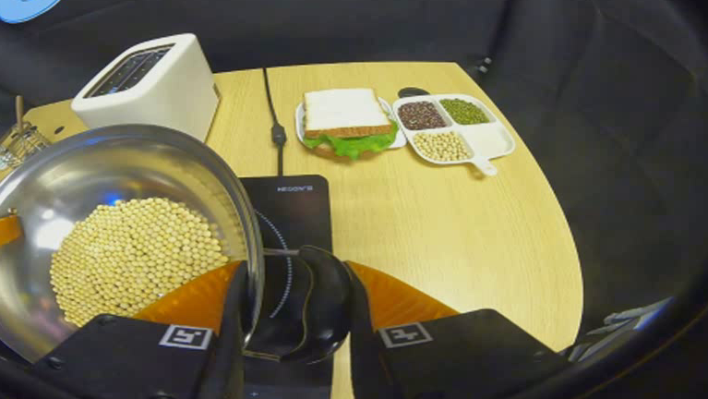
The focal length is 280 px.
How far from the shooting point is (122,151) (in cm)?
15.8

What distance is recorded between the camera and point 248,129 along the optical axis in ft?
1.171

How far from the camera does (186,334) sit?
62 millimetres

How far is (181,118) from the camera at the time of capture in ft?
0.861

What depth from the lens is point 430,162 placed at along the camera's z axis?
341 mm

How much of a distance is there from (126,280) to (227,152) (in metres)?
0.236

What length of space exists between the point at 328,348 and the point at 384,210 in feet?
0.697

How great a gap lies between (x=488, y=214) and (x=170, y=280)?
13.24 inches

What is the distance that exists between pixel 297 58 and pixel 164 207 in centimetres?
54.5

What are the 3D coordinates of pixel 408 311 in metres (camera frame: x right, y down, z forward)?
(0.023, 0.048, 0.095)

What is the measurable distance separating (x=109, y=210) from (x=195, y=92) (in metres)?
0.208

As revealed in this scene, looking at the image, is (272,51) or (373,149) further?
(272,51)

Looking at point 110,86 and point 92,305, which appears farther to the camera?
point 110,86

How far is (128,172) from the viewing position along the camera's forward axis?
172 mm

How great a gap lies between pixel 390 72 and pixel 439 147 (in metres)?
0.225

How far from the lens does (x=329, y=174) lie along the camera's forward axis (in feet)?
1.069

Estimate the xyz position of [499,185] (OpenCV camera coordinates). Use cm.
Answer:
(20.5, -1.5, 34.2)

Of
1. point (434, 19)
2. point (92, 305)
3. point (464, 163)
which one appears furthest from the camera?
point (434, 19)

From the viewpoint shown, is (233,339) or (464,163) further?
(464,163)

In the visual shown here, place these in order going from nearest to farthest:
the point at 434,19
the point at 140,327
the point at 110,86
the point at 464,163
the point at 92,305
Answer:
the point at 140,327
the point at 92,305
the point at 110,86
the point at 464,163
the point at 434,19

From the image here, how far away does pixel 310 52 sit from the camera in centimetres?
55.7

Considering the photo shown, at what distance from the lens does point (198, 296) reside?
9.3 centimetres

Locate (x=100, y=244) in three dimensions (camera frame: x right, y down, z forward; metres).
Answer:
(-0.200, 0.051, 0.152)
